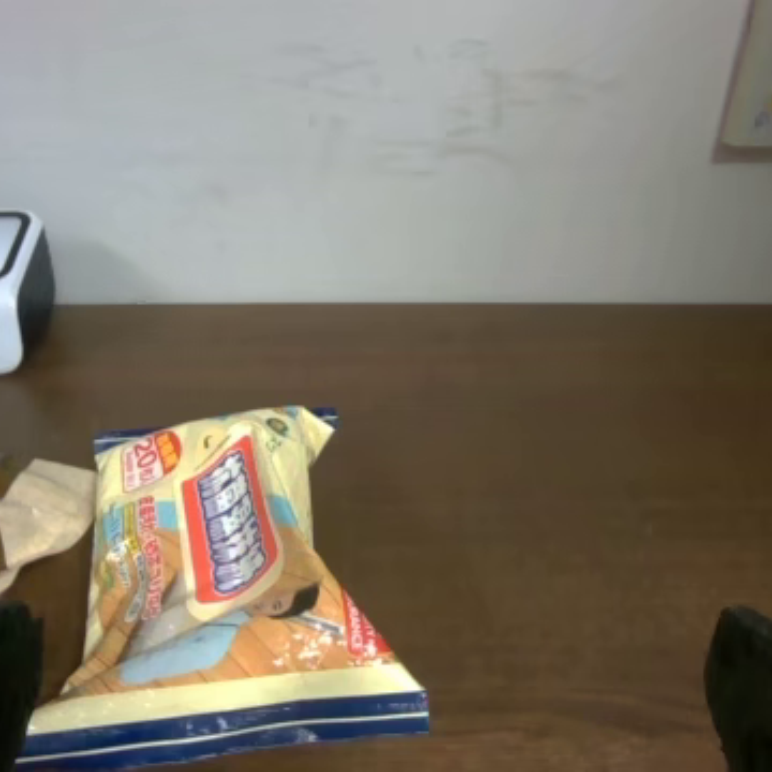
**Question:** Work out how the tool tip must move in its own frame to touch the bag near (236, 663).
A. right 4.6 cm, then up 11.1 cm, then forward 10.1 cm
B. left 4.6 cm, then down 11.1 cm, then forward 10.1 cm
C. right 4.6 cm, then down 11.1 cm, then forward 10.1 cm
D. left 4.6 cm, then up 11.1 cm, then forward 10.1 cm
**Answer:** B

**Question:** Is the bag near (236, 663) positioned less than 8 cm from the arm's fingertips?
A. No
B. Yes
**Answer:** A

